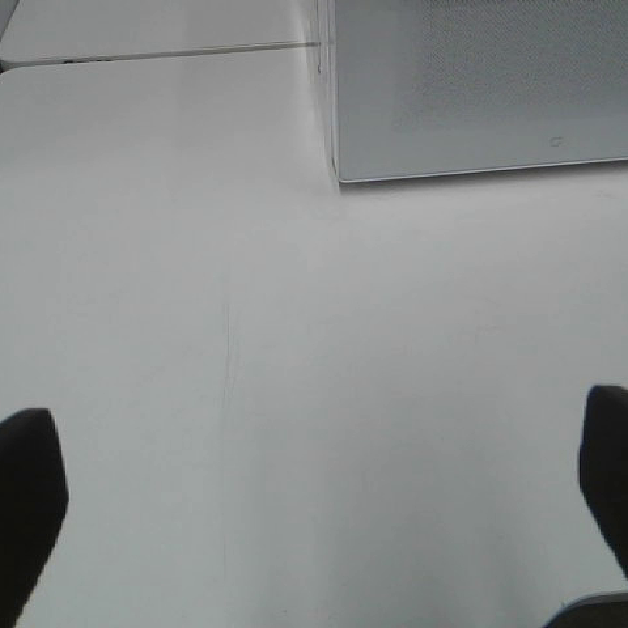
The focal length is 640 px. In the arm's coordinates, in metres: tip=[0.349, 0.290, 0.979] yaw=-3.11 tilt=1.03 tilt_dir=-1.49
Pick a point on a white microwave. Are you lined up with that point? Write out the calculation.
White microwave: at (437, 85)
Where the gripper would land, going straight down: below the picture
Error right in the picture: about 0.073 m
Error up in the picture: about 0.366 m
Picture right, in the arm's axes = (cos(yaw), sin(yaw)) = (cos(-3.11), sin(-3.11)) = (-1.000, -0.032)
Picture up, in the arm's axes = (-sin(yaw), cos(yaw)) = (0.032, -1.000)
Move = error right * picture right + error up * picture up = 0.073 * (-1.000, -0.032) + 0.366 * (0.032, -1.000) = (-0.061, -0.368) m
New position = tip + move = (0.349, 0.290) + (-0.061, -0.368) = (0.288, -0.078) m
Distance to move = sqrt((-0.061)^2 + (-0.368)^2) = 0.373 m
Lined up (within 0.02 m)? 0.373 >= 0.02, so no
